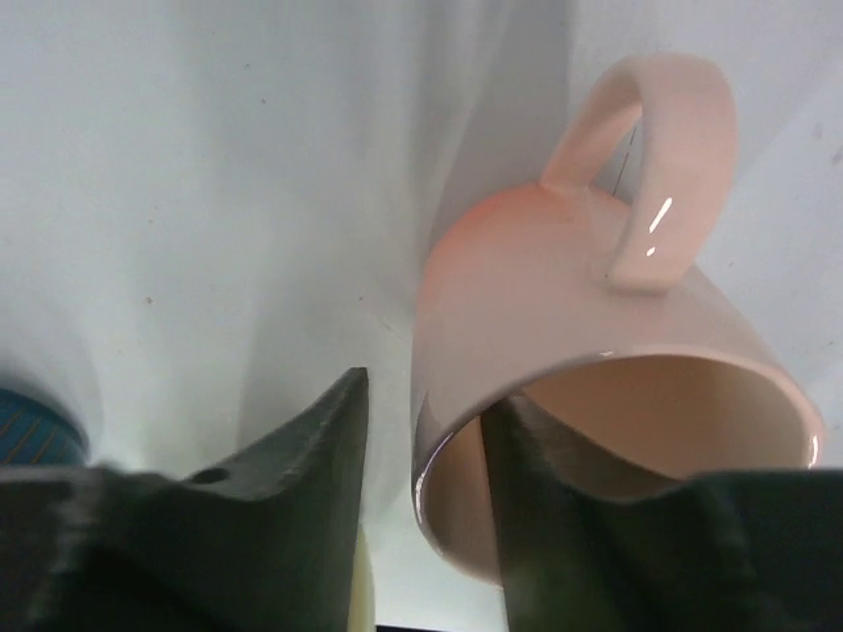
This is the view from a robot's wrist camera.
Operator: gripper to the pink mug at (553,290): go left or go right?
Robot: Right
